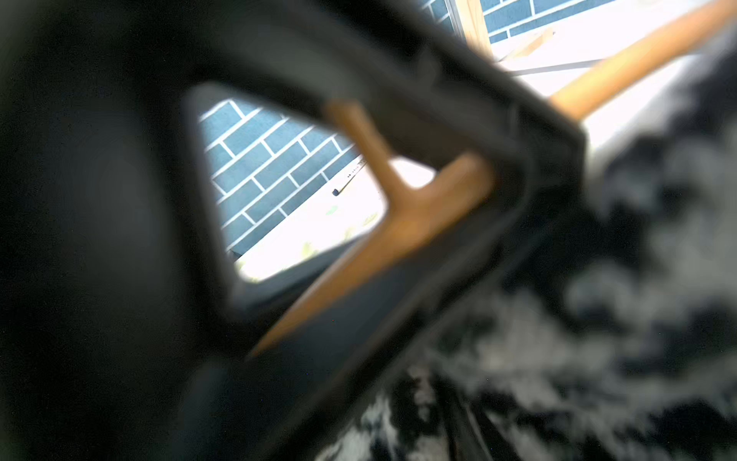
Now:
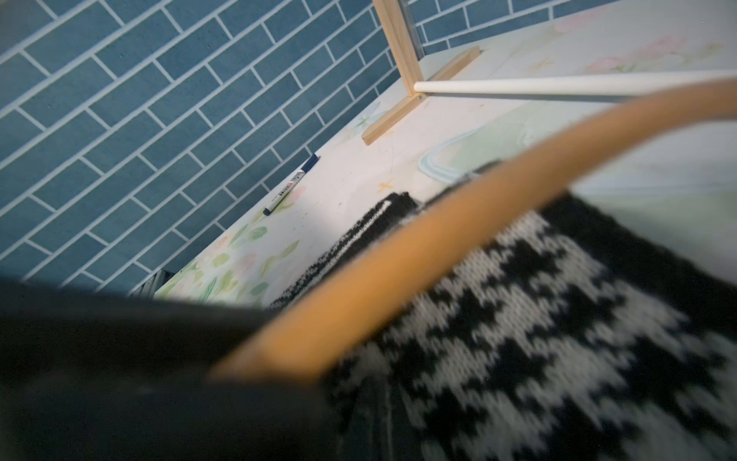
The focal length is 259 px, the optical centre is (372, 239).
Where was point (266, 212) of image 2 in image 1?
[335, 193]
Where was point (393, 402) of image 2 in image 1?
moved
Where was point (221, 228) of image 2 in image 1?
[284, 214]
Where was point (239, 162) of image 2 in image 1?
[303, 152]
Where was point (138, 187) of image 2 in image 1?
[218, 172]
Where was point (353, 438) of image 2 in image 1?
moved
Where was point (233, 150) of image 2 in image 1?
[299, 140]
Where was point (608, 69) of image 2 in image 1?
out of view
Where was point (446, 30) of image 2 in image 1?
[508, 20]
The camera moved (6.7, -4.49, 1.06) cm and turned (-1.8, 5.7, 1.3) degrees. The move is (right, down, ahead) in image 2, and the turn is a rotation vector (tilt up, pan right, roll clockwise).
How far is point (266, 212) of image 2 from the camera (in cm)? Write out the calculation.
Match in image 1: (335, 193)
Lens distortion: small
Corrected for the turn = (335, 193) rotated by (1.8, -5.7, -1.3) degrees = (307, 185)
Shift in x = 307 - 266 = 41 px
Pixels from centre = 307 - 372 = -65 px
Depth = (focal length * move right - pixels from centre * move ahead) / shift = (259 * 6.7 - (-65) * 1.06) / 41 = (1735.3 - (-68.9)) / 41 = 1804.2 / 41 = 44.0 cm
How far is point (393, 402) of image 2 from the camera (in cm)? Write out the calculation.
Match in image 1: it moved, so can't triangulate
Depth by eye ~ 7.9 cm
